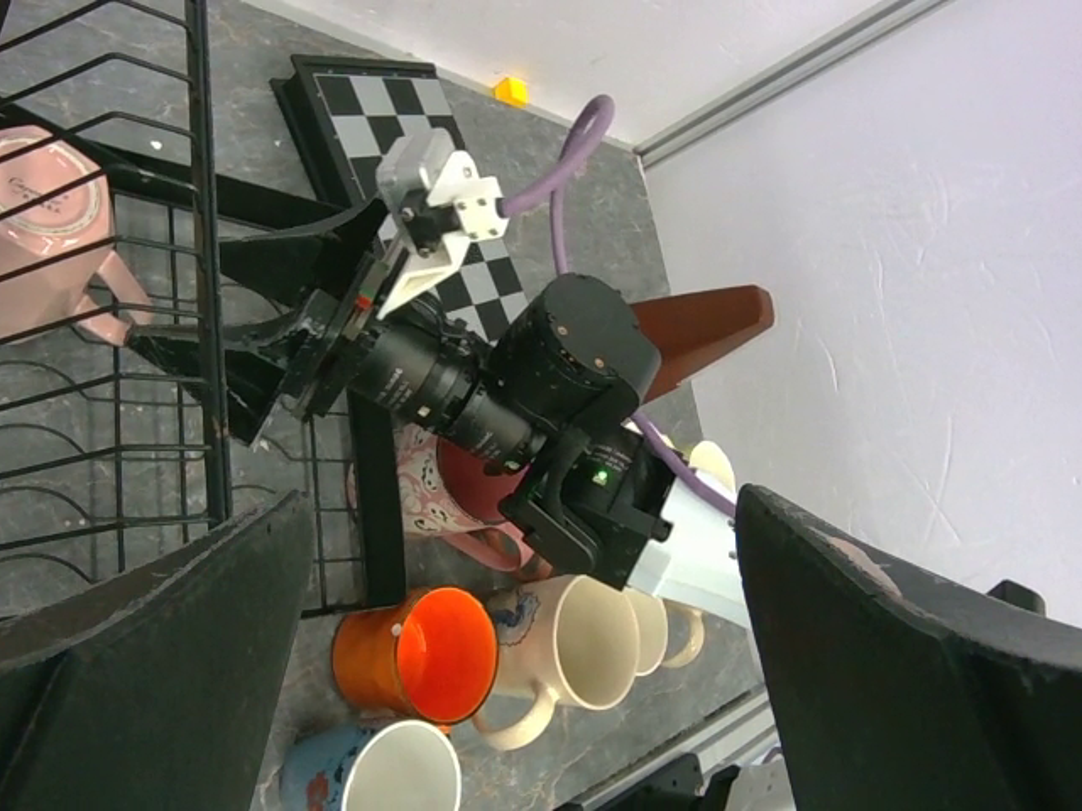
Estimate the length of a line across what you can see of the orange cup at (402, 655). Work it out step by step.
Actual size ≈ 11.4 cm
Endpoints: (332, 655), (497, 655)
Size in the image = 497 - 332 = 165 px
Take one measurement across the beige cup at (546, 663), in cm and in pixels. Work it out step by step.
Actual size ≈ 9.9 cm
Endpoints: (499, 658), (634, 674)
Size in the image = sqrt((634 - 499)^2 + (674 - 658)^2) = 136 px
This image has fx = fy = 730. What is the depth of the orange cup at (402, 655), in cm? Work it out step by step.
Distance from the camera = focal length * actual size / size in the image = 730 * 11.4 / 165 = 50.4 cm
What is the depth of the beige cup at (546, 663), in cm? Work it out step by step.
Distance from the camera = focal length * actual size / size in the image = 730 * 9.9 / 136 = 53.1 cm
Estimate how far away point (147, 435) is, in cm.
44.8
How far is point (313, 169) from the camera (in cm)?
59.2
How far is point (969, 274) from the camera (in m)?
0.763
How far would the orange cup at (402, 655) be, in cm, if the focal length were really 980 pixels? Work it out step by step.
Distance from the camera = focal length * actual size / size in the image = 980 * 11.4 / 165 = 67.7 cm
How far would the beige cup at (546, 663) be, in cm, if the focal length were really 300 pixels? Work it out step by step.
Distance from the camera = focal length * actual size / size in the image = 300 * 9.9 / 136 = 21.8 cm
